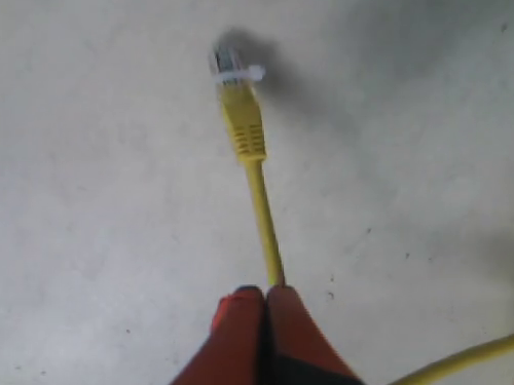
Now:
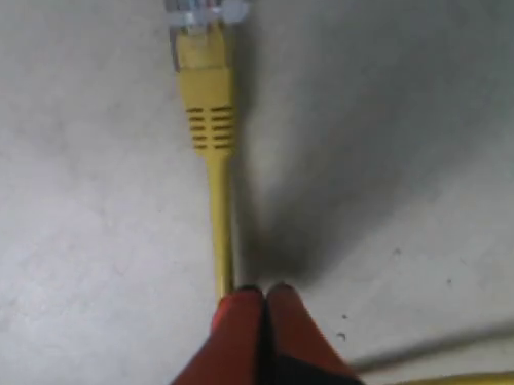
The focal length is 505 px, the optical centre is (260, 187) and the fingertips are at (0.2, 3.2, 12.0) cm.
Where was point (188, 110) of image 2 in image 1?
[234, 129]
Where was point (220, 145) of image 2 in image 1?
[258, 148]
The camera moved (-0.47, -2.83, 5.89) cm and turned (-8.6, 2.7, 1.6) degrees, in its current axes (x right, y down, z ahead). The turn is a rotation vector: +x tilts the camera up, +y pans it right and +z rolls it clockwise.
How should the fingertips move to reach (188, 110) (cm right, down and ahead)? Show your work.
Match in image 1: (234, 129)
Lens distortion: small
Without the rotation = (234, 129) rotated by (8.6, -2.7, -1.6) degrees = (206, 51)
Disparity in y = 51 - 110 = -59 px
Pixels from centre = 51 - 187 = -136 px
Depth = (focal length × move down - pixels from centre × move ahead) / disparity = (505 × (-2.83) - (-136) × 5.89) / (-59) = (-1429.15 - (-801.04)) / (-59) = -628.11 / (-59) = 10.6 cm
Right of the camera = (x - centre x) × depth / focal length = (188 - 260) × 10.6 / 505 = -1.5 cm
Down from the camera = (y - centre y) × depth / focal length = (110 - 187) × 10.6 / 505 = -1.6 cm
Offset = (right, down, depth) - fingertips = (-1.5, -1.6, 10.6) - (0.2, 3.2, 12.0) = (-1.7, -4.8, -1.4) cm
Is that point where the fingertips would close? no
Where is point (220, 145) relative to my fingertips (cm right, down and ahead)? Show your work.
Match in image 1: (258, 148)
Lens distortion: small
Without the rotation = (258, 148) rotated by (8.6, -2.7, -1.6) degrees = (232, 71)
Disparity in y = 71 - 145 = -74 px
Pixels from centre = 71 - 187 = -116 px
Depth = (focal length × move down - pixels from centre × move ahead) / disparity = (505 × (-2.83) - (-116) × 5.89) / (-74) = (-1429.15 - (-683.24)) / (-74) = -745.91 / (-74) = 10.1 cm
Right of the camera = (x - centre x) × depth / focal length = (220 - 260) × 10.1 / 505 = -0.8 cm
Down from the camera = (y - centre y) × depth / focal length = (145 - 187) × 10.1 / 505 = -0.8 cm
Offset = (right, down, depth) - fingertips = (-0.8, -0.8, 10.1) - (0.2, 3.2, 12.0) = (-1.0, -4.0, -1.9) cm
Is that point where the fingertips would close? no
